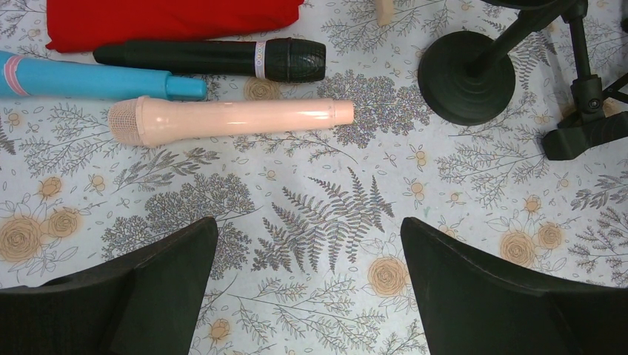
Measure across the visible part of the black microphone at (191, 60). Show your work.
Physical size ≈ 23.1 cm
Endpoints: (95, 60), (325, 60)
Apparent size = 325 - 95 = 230 px
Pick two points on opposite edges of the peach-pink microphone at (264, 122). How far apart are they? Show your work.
Physical size ≈ 22.7 cm
Endpoints: (108, 121), (349, 124)
Apparent size = √((349 - 108)² + (124 - 121)²) = 241 px
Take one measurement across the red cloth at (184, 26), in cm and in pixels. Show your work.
Physical size ≈ 23.7 cm
Endpoints: (47, 26), (286, 26)
Apparent size = 286 - 47 = 239 px
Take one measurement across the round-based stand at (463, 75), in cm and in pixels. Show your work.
Physical size ≈ 10.6 cm
Endpoints: (432, 44), (500, 112)
Apparent size = √((500 - 432)² + (112 - 44)²) = 96 px
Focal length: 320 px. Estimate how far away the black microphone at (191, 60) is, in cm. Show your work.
Depth = focal length × physical size / apparent size = 320 × 23.1 / 230 = 32.1 cm
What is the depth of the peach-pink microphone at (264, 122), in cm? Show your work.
Depth = focal length × physical size / apparent size = 320 × 22.7 / 241 = 30.1 cm
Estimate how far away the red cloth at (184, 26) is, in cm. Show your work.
Depth = focal length × physical size / apparent size = 320 × 23.7 / 239 = 31.7 cm
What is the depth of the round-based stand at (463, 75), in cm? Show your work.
Depth = focal length × physical size / apparent size = 320 × 10.6 / 96 = 35.3 cm
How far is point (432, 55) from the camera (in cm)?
35.0
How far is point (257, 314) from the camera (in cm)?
31.0
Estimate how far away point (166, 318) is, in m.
0.097
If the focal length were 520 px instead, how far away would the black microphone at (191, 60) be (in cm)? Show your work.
Depth = focal length × physical size / apparent size = 520 × 23.1 / 230 = 52.2 cm
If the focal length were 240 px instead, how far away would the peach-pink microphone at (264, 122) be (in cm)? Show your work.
Depth = focal length × physical size / apparent size = 240 × 22.7 / 241 = 22.6 cm
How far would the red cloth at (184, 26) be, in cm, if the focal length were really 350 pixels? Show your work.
Depth = focal length × physical size / apparent size = 350 × 23.7 / 239 = 34.7 cm
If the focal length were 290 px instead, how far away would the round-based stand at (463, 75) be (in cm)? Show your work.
Depth = focal length × physical size / apparent size = 290 × 10.6 / 96 = 32.0 cm
